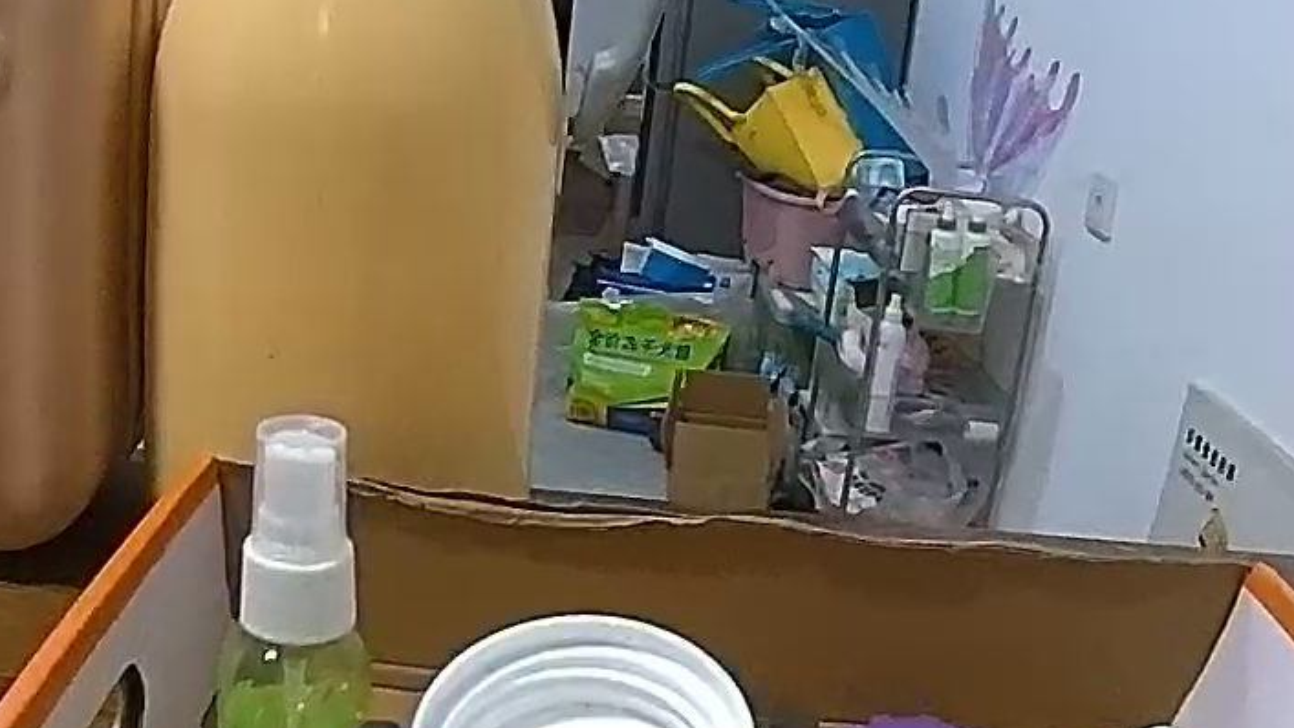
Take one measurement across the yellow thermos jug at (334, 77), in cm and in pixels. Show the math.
True size ≈ 13.9 cm
Opposite edges: (159, 43), (575, 124)
Apparent size = √((575 - 159)² + (124 - 43)²) = 424 px
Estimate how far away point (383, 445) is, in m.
0.43
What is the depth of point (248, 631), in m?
0.26
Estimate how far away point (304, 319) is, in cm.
41.7
